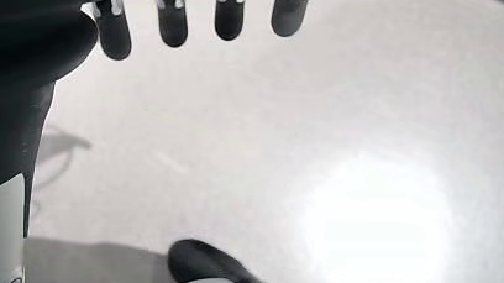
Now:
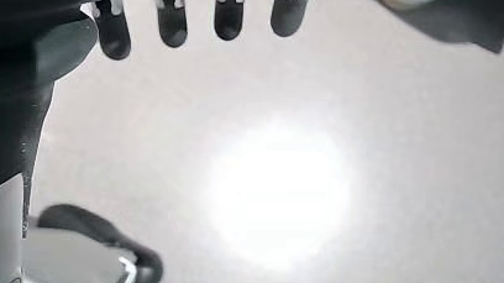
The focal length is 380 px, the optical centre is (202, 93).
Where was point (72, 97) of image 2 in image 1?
[194, 128]
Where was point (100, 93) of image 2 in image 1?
[221, 124]
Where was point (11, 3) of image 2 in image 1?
on the gripper
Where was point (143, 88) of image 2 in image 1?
[264, 118]
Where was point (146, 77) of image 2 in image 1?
[266, 106]
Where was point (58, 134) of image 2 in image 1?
[182, 166]
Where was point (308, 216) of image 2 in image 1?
[462, 264]
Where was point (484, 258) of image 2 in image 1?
out of view
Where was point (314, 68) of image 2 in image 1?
[455, 91]
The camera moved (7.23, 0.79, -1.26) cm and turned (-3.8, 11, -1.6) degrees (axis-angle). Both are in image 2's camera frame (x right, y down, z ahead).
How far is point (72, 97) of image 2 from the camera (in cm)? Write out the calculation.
Match in image 1: (194, 128)
Lens distortion: small
Corrected for the turn = (194, 128) rotated by (3.8, -11, 1.6) degrees = (119, 102)
Shift in x = 119 − 72 = 47 px
Pixels from centre = 119 − 202 = -83 px
Depth = (focal length × move right − pixels from centre × move ahead) ÷ shift = (380 × 7.23 − (-83) × (-1.26)) ÷ 47 = (2747.4 − 104.58) ÷ 47 = 2642.82 ÷ 47 = 56.2 cm
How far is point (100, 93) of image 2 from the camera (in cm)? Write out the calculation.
Match in image 1: (221, 124)
Lens distortion: small
Corrected for the turn = (221, 124) rotated by (3.8, -11, 1.6) degrees = (147, 98)
Shift in x = 147 − 100 = 47 px
Pixels from centre = 147 − 202 = -55 px
Depth = (focal length × move right − pixels from centre × move ahead) ÷ shift = (380 × 7.23 − (-55) × (-1.26)) ÷ 47 = (2747.4 − 69.3) ÷ 47 = 2678.1 ÷ 47 = 57.0 cm
